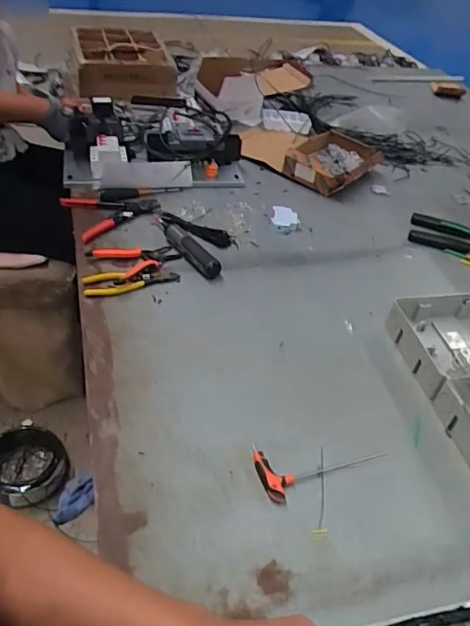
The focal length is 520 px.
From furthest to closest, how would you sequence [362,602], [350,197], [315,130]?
[315,130] > [350,197] > [362,602]

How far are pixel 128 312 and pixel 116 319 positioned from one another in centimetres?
2.6

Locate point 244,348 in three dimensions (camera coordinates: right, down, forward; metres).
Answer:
(0.015, 0.056, 0.821)

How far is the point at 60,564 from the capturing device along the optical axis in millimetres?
446

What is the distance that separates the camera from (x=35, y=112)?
3.605ft

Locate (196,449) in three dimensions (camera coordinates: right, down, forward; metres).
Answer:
(-0.051, 0.180, 0.682)

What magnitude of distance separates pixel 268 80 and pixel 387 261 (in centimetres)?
66.5

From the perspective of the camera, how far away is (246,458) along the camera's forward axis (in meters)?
0.68

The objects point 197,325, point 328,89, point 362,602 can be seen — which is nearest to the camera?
point 362,602

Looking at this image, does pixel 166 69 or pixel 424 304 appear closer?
pixel 424 304

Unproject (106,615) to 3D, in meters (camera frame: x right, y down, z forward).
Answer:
(-0.106, 0.251, 0.431)

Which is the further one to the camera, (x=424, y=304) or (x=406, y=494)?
(x=424, y=304)

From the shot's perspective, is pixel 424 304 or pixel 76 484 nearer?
pixel 76 484

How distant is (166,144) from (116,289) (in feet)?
1.46

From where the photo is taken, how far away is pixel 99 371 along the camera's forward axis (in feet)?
2.50

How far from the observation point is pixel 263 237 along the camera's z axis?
1042mm

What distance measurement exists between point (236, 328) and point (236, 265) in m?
0.17

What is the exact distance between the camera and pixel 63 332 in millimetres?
1275

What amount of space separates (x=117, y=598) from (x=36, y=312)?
0.91 metres

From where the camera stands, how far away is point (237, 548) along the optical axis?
589 millimetres

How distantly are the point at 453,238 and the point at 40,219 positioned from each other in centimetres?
93.0

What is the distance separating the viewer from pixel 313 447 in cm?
69.9

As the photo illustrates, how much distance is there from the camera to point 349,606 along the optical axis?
0.56m
